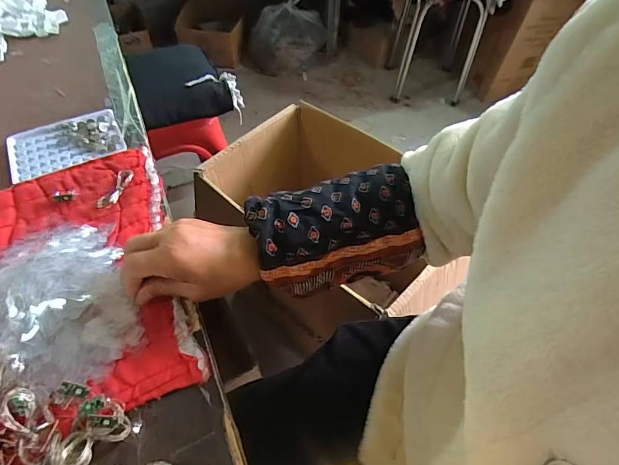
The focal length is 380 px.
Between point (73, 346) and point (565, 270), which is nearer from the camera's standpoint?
point (565, 270)

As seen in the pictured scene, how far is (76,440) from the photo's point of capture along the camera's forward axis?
265 mm

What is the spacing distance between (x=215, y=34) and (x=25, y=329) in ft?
5.36

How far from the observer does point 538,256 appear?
197mm

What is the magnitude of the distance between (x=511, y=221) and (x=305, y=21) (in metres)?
1.88

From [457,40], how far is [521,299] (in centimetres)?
183.9

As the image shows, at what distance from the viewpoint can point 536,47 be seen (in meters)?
1.64

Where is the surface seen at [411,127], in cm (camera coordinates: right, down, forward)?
(44.8, -46.1, 168.6)

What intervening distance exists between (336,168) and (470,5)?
1.03 m

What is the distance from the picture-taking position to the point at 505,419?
0.619 ft

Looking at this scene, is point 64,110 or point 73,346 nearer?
point 73,346

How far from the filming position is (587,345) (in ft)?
0.53

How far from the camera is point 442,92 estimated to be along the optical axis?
1.81 metres

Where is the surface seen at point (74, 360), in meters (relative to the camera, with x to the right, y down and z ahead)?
(-0.196, 0.107, 0.306)

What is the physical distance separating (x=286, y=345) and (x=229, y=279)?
0.76 meters

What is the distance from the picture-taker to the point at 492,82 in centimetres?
181.6

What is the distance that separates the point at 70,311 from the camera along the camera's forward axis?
0.33 m

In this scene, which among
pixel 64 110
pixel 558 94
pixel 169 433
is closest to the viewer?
pixel 558 94

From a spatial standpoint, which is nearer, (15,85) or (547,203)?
(547,203)

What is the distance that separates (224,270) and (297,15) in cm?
180.9

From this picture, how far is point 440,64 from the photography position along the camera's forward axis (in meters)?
1.84

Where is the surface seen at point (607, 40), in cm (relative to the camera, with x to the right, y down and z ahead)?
(14.5, -9.3, 18.9)

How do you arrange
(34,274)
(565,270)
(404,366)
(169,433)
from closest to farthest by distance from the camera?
(565,270), (169,433), (34,274), (404,366)
